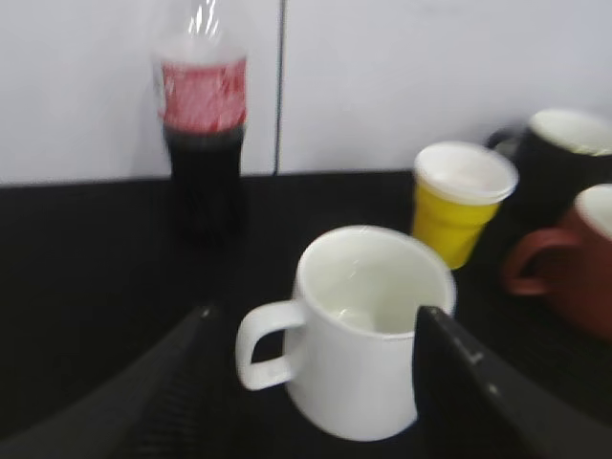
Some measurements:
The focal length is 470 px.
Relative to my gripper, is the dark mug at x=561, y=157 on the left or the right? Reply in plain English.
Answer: Hmm, right.
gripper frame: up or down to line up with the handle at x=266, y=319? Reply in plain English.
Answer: Shift down.
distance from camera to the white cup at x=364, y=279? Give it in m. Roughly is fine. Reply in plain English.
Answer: It's roughly 0.29 m from the lens.
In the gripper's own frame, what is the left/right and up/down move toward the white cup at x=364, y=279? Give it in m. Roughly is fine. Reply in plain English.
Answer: Go 0.03 m right and 0.06 m down.
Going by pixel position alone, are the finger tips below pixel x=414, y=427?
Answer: No.
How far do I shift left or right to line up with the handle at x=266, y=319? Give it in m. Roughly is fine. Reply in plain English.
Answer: Should be 0.02 m left.
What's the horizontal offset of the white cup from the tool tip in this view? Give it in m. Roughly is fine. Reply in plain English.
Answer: For the white cup: 0.03 m right.
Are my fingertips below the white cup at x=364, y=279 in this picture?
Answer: Yes.
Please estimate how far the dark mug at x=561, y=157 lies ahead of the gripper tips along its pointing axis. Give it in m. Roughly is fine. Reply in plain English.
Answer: Approximately 0.29 m.
